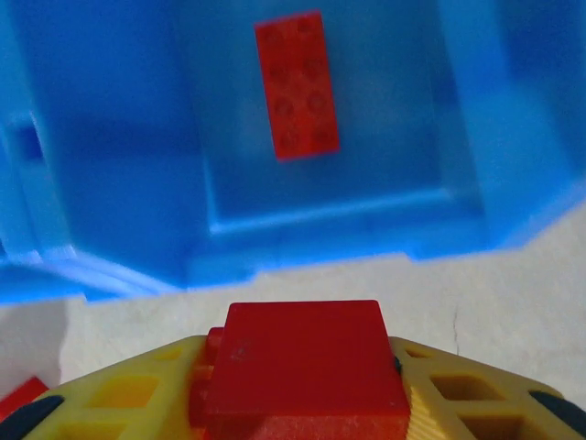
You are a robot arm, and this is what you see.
Q: 9 centimetres: is point (x=408, y=333) farther than that from the camera? True or false?
A: True.
Q: how far away is point (x=517, y=335) from point (x=187, y=86)
Spell it out.
A: Twenty-three centimetres.
Q: How far away does point (x=417, y=150) sit from the point where this was shot? Spell it out.
A: Nineteen centimetres.
